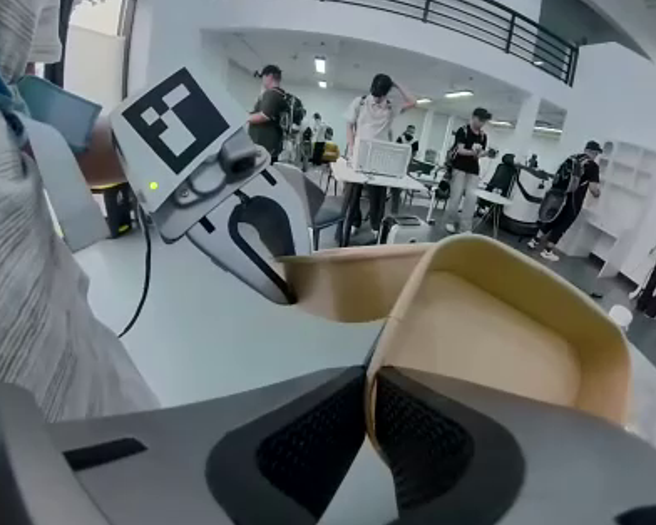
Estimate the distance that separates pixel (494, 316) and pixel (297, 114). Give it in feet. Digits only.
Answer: 9.1
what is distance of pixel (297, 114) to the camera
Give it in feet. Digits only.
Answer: 7.8
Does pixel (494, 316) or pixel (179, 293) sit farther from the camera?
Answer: pixel (179, 293)
